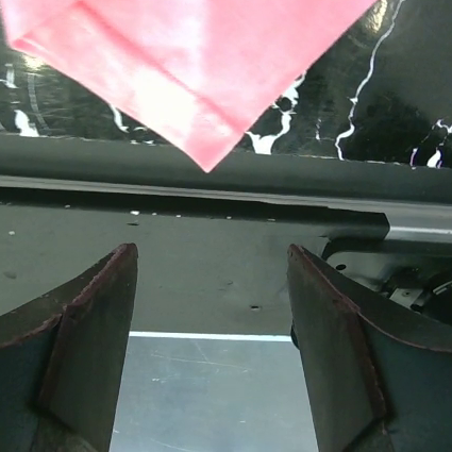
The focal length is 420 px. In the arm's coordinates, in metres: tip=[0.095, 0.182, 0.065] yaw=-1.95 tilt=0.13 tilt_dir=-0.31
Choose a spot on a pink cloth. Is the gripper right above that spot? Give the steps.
Pink cloth: pixel (187, 32)
Going straight down, the gripper lands at: (211, 167)
Error right in the image ≈ -0.009 m
Error up in the image ≈ 0.058 m
Image right, in the arm's axes = (cos(yaw), sin(yaw)) = (cos(-1.95), sin(-1.95)) = (-0.370, -0.929)
Image up, in the arm's axes = (-sin(yaw), cos(yaw)) = (0.929, -0.370)
Move = error right · image right + error up · image up = -0.009 · (-0.370, -0.929) + 0.058 · (0.929, -0.370) = (0.057, -0.013) m
Goal = tip + move = (0.095, 0.182) + (0.057, -0.013) = (0.152, 0.169) m
Length of the move = √(0.057² + (-0.013)²) = 0.058 m
Lined up (within 0.02 m)? 0.058 ≥ 0.02, so no
